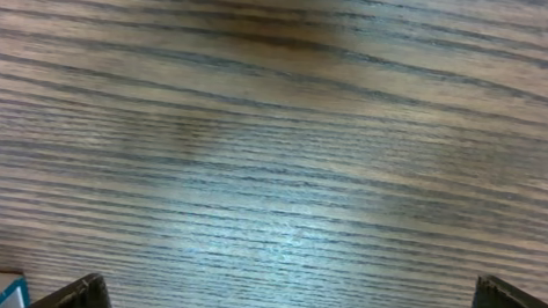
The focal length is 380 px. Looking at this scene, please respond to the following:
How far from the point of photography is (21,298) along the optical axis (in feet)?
0.476

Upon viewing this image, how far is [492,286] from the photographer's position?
84 millimetres

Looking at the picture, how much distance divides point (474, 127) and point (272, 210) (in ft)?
0.233

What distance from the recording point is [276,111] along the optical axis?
0.387 feet

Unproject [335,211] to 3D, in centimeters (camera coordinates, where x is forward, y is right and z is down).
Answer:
(12.9, 2.1, 2.0)

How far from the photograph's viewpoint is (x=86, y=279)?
0.291ft

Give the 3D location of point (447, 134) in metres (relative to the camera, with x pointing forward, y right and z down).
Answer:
(0.117, 0.055, -0.006)

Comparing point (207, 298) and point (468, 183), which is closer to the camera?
point (468, 183)

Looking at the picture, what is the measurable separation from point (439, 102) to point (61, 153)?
0.124 m

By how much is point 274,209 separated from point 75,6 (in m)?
0.086

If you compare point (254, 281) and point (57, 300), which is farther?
point (254, 281)

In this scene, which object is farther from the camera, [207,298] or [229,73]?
[207,298]

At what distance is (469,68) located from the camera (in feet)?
0.360

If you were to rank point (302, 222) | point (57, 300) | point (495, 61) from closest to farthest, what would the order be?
point (57, 300) < point (495, 61) < point (302, 222)

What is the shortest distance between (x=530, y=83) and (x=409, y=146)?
4.0cm

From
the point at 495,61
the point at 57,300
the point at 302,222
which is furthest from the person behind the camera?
the point at 302,222

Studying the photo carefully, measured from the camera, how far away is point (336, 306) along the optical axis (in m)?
0.144

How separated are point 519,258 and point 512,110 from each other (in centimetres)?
5.7

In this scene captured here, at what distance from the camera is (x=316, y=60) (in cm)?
11.2

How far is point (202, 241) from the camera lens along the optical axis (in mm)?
137

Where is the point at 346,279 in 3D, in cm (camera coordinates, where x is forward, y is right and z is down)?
(13.9, 2.8, 4.7)

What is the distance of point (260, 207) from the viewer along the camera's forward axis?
0.130 metres

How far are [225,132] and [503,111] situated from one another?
0.287 feet
